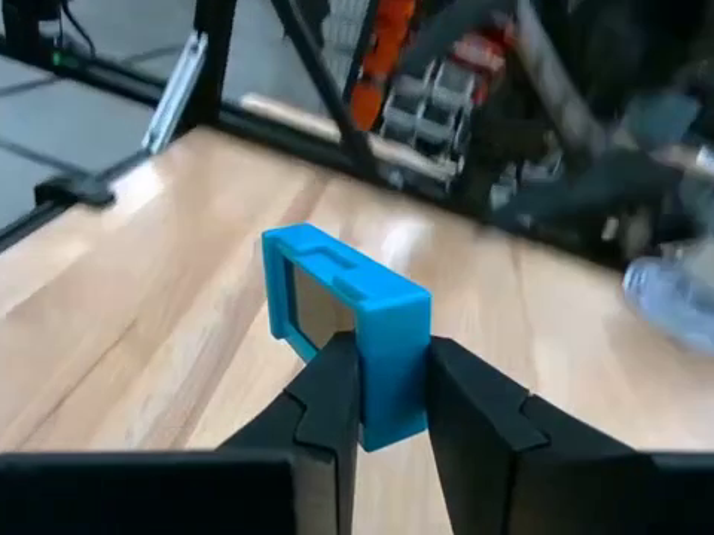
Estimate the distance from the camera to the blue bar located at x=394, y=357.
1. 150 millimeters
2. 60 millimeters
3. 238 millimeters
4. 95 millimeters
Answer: 4
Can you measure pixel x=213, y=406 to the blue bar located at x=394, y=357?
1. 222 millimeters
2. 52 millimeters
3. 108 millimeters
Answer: 1
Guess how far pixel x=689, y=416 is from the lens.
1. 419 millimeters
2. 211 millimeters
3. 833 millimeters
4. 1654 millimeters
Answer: 1
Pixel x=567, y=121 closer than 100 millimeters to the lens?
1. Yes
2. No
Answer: 2
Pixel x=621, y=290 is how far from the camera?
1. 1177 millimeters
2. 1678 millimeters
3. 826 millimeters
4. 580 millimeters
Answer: 4
